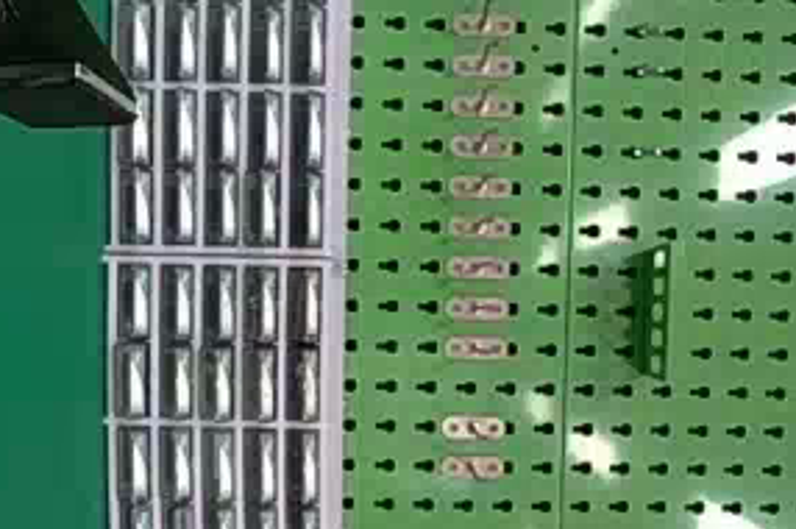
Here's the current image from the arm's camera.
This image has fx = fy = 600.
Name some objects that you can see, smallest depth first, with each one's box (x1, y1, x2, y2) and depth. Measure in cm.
1. silver metal part: [306, 95, 326, 170], 58.3 cm
2. silver metal part: [120, 264, 150, 340], 58.8 cm
3. silver metal part: [117, 345, 150, 418], 58.8 cm
4. silver metal part: [203, 267, 237, 342], 59.0 cm
5. silver metal part: [203, 348, 234, 423], 59.0 cm
6. silver metal part: [161, 264, 195, 342], 59.1 cm
7. silver metal part: [298, 348, 320, 423], 60.0 cm
8. silver metal part: [301, 432, 320, 507], 60.7 cm
9. silver metal part: [454, 53, 518, 81], 73.9 cm
10. silver metal part: [451, 89, 518, 120], 74.0 cm
11. silver metal part: [451, 134, 518, 159], 74.2 cm
12. silver metal part: [448, 175, 515, 200], 74.4 cm
13. silver metal part: [448, 217, 515, 239], 74.7 cm
14. silver metal part: [448, 256, 512, 281], 74.9 cm
15. silver metal part: [445, 298, 512, 323], 75.2 cm
16. silver metal part: [445, 337, 512, 359], 75.3 cm
17. silver metal part: [443, 415, 507, 443], 75.9 cm
18. silver metal part: [440, 457, 507, 482], 76.1 cm

